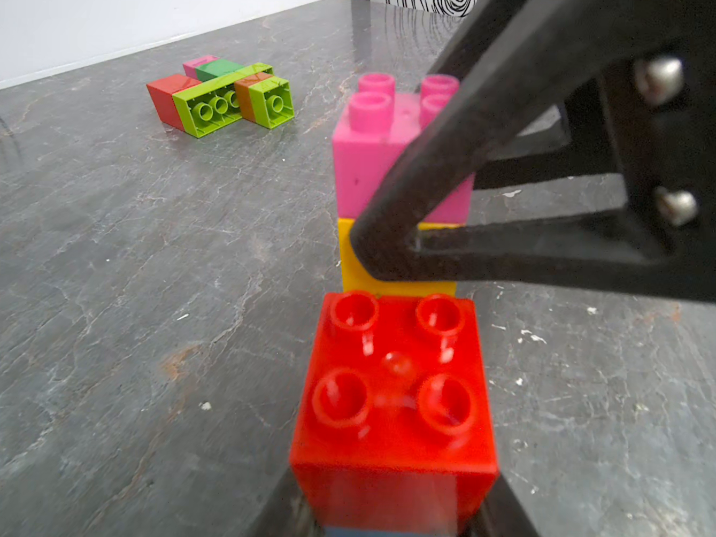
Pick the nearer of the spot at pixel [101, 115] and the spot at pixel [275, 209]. the spot at pixel [275, 209]
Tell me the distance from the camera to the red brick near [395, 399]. 6.5 centimetres
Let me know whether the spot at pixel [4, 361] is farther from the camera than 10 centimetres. yes
